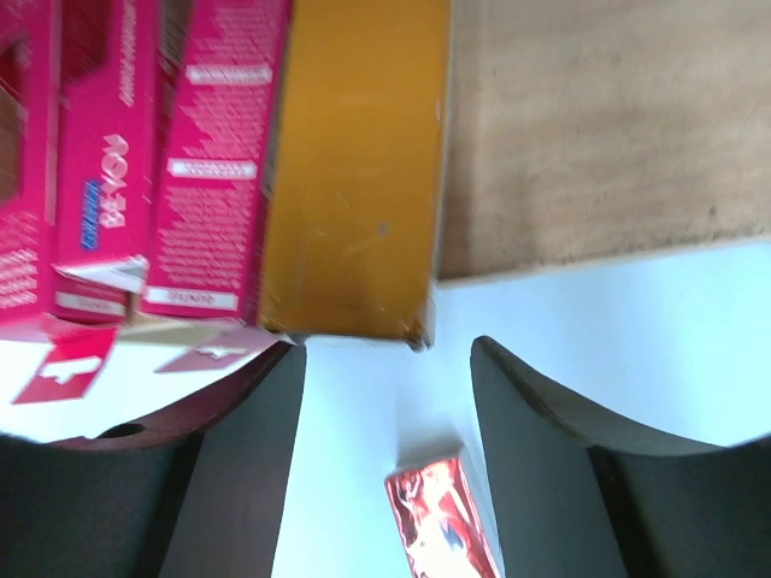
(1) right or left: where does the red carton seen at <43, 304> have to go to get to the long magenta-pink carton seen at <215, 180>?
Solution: right
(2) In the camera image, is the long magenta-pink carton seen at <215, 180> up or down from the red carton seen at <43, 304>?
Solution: up
